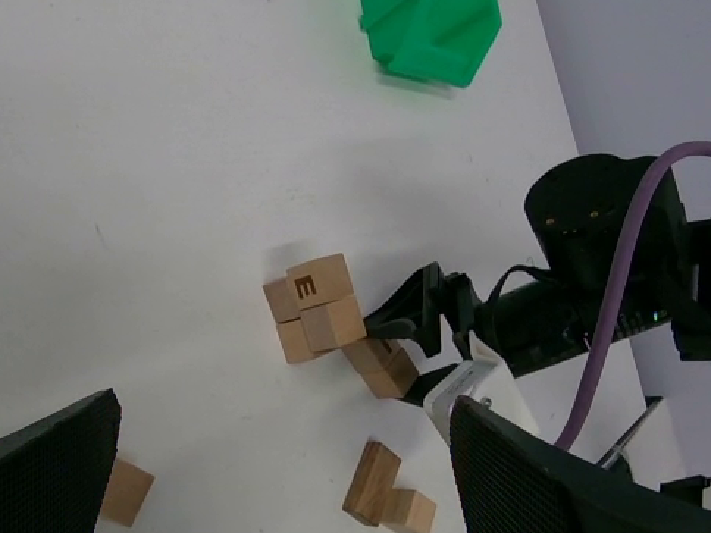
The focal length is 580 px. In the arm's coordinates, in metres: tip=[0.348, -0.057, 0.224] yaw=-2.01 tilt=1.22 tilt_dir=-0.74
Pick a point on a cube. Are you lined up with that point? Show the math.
Cube: pixel (332, 325)
Going straight down, the gripper lands at: (51, 436)
Error right in the picture ≈ 0.154 m
Error up in the picture ≈ 0.078 m
Picture right, in the arm's axes = (cos(yaw), sin(yaw)) = (cos(-2.01), sin(-2.01)) = (-0.425, -0.905)
Picture up, in the arm's axes = (-sin(yaw), cos(yaw)) = (0.905, -0.425)
Move = error right × picture right + error up × picture up = 0.154 × (-0.425, -0.905) + 0.078 × (0.905, -0.425) = (0.005, -0.173) m
Goal = tip + move = (0.348, -0.057) + (0.005, -0.173) = (0.353, -0.230) m
Distance to move = √(0.005² + (-0.173)²) = 0.173 m
Lined up (within 0.02 m)? 0.173 ≥ 0.02, so no
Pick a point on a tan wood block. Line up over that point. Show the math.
Tan wood block: pixel (409, 516)
Going straight down, the gripper lands at: (51, 436)
Error right in the picture ≈ 0.265 m
Error up in the picture ≈ -0.050 m
Picture right, in the arm's axes = (cos(yaw), sin(yaw)) = (cos(-2.01), sin(-2.01)) = (-0.425, -0.905)
Picture up, in the arm's axes = (-sin(yaw), cos(yaw)) = (0.905, -0.425)
Move = error right × picture right + error up × picture up = 0.265 × (-0.425, -0.905) + (-0.050) × (0.905, -0.425) = (-0.158, -0.219) m
Goal = tip + move = (0.348, -0.057) + (-0.158, -0.219) = (0.190, -0.276) m
Distance to move = √((-0.158)² + (-0.219)²) = 0.270 m
Already lined up (within 0.02 m)? 0.270 ≥ 0.02, so no
